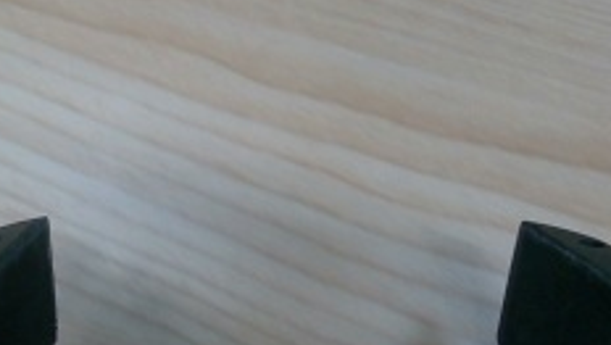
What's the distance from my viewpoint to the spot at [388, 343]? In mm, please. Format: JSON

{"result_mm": 113}

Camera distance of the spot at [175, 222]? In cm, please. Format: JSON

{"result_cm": 12.0}

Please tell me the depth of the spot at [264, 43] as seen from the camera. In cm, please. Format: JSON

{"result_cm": 15.2}

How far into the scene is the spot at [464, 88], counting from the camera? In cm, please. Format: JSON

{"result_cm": 15.1}

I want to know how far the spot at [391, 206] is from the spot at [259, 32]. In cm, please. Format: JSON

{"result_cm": 5.9}

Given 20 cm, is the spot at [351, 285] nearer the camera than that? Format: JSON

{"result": true}

